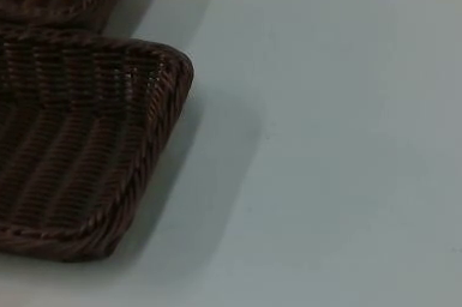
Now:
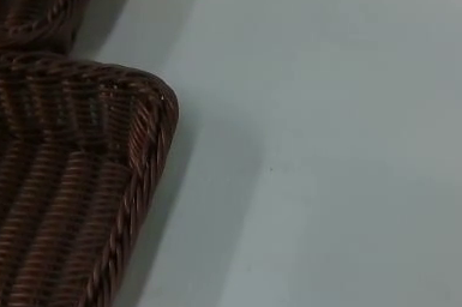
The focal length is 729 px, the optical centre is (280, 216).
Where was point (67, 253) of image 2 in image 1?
[90, 192]
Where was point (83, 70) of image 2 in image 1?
[112, 42]
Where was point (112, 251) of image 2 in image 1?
[137, 167]
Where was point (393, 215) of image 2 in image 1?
[375, 171]
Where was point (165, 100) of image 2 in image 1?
[182, 63]
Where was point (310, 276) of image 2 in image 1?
[304, 215]
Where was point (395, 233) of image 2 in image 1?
[378, 184]
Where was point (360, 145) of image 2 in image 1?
[346, 120]
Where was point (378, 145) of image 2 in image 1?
[362, 121]
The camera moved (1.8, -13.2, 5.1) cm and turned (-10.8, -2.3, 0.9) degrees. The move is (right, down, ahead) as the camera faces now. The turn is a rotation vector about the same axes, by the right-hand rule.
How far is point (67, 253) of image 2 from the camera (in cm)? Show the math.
In image 1: (90, 192)
Lens distortion: small
With the camera's turn undone = (90, 192) rotated by (10.8, 2.3, -0.9) degrees = (115, 56)
Shift in y = 56 - 253 = -197 px
Pixels from centre = 56 - 216 = -160 px
Depth = (focal length · move down - pixels from centre · move ahead) / shift = (729 · (-13.2) - (-160) · 5.1) / (-197) = (-9622.8 - (-816)) / (-197) = -8806.8 / (-197) = 44.7 cm
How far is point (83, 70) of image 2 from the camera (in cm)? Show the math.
In image 1: (112, 42)
Lens distortion: small
With the camera's turn undone = (112, 42) rotated by (10.8, 2.3, -0.9) degrees = (129, -107)
Shift in y = -107 - 70 = -177 px
Pixels from centre = -107 - 216 = -323 px
Depth = (focal length · move down - pixels from centre · move ahead) / shift = (729 · (-13.2) - (-323) · 5.1) / (-177) = (-9622.8 - (-1647.3)) / (-177) = -7975.5 / (-177) = 45.1 cm
